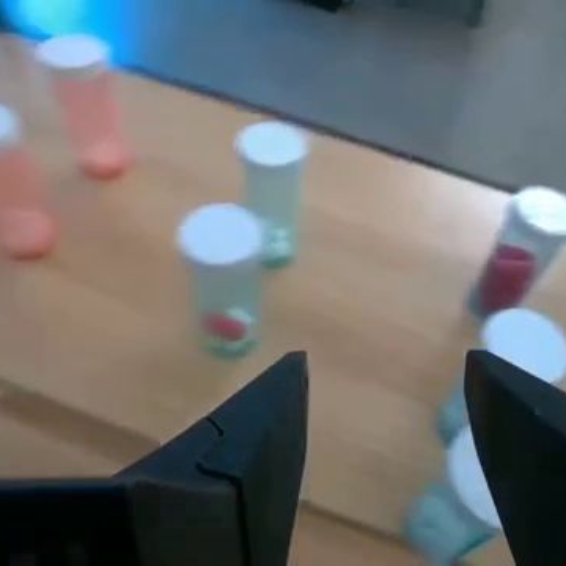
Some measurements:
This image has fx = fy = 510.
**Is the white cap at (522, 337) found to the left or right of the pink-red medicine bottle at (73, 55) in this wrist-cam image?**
right

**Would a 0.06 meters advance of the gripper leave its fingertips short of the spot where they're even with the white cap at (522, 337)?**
no

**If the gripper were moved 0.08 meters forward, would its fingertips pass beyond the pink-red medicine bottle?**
no

